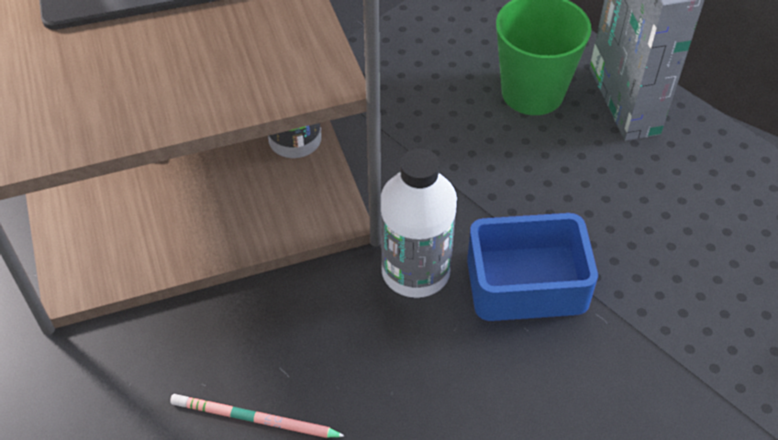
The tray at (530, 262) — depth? Roughly 0.871 m.
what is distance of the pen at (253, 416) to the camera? Roughly 0.777 m.
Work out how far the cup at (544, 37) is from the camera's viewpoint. Roughly 0.987 m.
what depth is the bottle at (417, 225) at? Roughly 0.774 m.
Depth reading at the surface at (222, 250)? Roughly 0.867 m.
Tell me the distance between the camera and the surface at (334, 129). Roughly 0.973 m.
